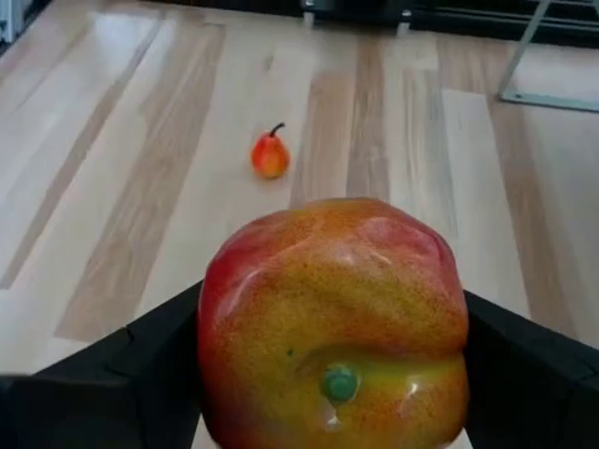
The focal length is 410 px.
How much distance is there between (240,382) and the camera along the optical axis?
6.8 cm

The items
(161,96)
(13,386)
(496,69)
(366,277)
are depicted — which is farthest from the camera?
(496,69)

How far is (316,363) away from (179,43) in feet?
1.44

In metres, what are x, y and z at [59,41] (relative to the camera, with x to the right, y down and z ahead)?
(-0.253, -0.192, 0.417)

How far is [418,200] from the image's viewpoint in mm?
324

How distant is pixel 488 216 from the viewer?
0.32m

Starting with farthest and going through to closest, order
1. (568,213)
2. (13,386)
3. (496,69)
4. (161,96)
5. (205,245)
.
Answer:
(496,69) > (161,96) > (568,213) > (205,245) > (13,386)

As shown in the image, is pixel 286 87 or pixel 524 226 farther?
pixel 286 87

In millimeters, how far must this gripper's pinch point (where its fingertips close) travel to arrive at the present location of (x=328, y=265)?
43

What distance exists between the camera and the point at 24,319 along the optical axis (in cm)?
25.0

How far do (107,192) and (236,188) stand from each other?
0.327 feet

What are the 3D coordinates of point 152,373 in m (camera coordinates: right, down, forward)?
(-0.023, 0.024, 0.064)

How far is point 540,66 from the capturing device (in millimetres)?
436

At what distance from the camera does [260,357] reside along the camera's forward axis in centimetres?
6.7

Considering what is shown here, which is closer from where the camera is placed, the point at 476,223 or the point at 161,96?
the point at 476,223

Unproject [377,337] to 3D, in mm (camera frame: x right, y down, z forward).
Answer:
(13, 19, 68)

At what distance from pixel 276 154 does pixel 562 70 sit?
336 mm

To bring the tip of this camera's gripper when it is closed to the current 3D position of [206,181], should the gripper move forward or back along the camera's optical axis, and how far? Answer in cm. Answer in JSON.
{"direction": "forward", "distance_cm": 21.3}

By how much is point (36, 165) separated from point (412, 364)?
352 mm

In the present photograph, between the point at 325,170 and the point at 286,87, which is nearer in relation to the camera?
the point at 325,170

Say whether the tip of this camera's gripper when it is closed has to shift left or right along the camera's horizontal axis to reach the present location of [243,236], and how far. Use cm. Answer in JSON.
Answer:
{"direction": "left", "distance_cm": 1.8}

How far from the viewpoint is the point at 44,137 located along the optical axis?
33.9 centimetres

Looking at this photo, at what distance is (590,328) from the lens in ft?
0.89

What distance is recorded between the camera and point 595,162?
1.179ft

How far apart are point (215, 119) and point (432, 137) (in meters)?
0.20

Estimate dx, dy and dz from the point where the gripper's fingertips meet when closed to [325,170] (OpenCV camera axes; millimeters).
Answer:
(13, -64, 228)
